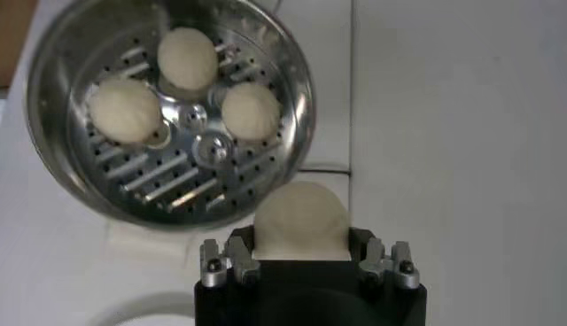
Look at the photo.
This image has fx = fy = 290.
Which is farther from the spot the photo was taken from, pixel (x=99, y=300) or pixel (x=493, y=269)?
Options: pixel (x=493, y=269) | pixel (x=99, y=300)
pixel (x=493, y=269)
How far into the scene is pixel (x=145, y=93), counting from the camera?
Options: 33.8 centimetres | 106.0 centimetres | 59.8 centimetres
33.8 centimetres
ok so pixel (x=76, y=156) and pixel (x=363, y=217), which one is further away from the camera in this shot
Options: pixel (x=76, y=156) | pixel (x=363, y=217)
pixel (x=363, y=217)
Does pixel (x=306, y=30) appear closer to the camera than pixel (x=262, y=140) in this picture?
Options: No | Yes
No
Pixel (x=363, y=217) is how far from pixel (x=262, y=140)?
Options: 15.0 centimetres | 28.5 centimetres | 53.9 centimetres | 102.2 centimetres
28.5 centimetres
